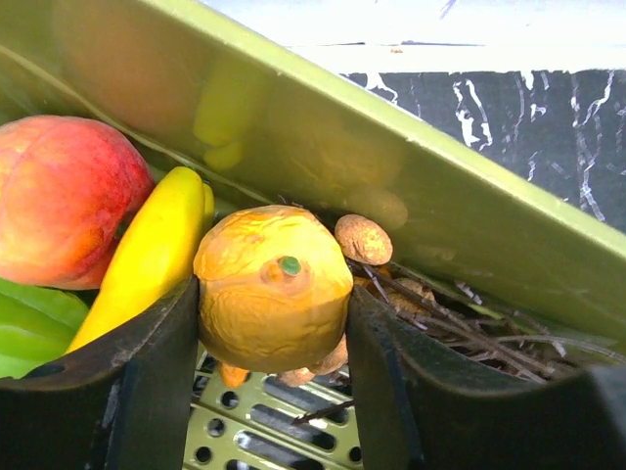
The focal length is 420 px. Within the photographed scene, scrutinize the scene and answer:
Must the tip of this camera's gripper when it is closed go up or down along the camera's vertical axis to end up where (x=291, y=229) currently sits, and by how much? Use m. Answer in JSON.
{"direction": "up", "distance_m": 0.022}

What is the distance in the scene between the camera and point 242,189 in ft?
0.592

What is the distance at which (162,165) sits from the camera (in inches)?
7.25

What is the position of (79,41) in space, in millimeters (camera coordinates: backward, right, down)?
(-106, -61, -51)

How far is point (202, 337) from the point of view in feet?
0.436

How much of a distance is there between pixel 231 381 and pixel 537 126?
0.249 metres

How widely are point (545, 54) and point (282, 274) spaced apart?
26.5cm

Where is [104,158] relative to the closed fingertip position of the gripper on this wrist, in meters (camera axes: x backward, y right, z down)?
(0.000, -0.062, -0.048)

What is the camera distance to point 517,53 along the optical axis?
0.936 feet

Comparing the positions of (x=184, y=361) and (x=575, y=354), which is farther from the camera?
(x=575, y=354)

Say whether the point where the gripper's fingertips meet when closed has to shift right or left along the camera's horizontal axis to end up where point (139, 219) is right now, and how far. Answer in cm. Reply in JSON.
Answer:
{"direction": "left", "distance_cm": 4.8}

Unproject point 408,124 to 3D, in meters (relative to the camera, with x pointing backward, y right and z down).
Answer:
(-0.085, 0.019, -0.022)

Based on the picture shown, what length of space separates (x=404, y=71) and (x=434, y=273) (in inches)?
6.07

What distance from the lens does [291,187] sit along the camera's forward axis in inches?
5.85

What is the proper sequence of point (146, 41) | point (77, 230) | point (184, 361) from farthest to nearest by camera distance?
point (77, 230) > point (184, 361) > point (146, 41)

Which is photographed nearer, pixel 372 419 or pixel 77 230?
pixel 372 419

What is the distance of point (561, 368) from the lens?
0.497 ft

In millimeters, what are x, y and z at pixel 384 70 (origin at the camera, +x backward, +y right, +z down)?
(-268, 44, -102)

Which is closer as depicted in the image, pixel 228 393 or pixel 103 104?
pixel 103 104

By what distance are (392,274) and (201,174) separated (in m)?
0.092

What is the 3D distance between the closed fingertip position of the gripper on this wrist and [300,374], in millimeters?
64

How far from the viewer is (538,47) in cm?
28.8

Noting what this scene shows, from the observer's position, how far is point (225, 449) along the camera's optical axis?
21.7 centimetres

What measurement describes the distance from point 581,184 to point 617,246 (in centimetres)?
23.1

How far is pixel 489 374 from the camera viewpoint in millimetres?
74

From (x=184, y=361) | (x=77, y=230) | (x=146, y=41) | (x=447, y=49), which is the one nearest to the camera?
(x=146, y=41)

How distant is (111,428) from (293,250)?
0.236 ft
